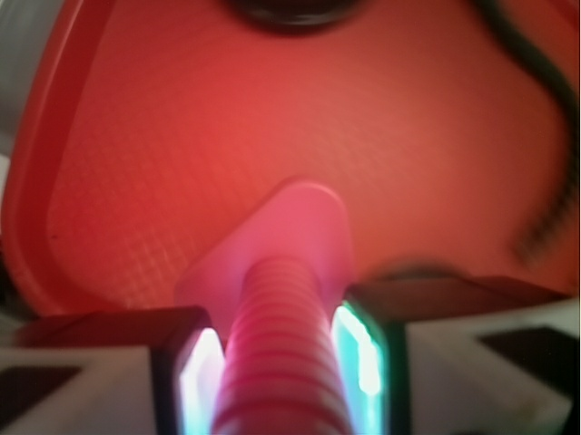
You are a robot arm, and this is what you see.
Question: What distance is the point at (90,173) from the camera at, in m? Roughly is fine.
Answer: 0.14m.

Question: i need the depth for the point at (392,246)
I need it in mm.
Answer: 151mm.

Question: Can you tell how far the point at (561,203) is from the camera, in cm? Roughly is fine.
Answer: 15cm.

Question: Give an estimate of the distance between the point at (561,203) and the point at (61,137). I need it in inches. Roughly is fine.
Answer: 10in.

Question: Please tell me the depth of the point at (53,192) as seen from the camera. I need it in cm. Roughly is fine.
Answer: 14cm.

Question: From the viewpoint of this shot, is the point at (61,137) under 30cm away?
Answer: Yep.

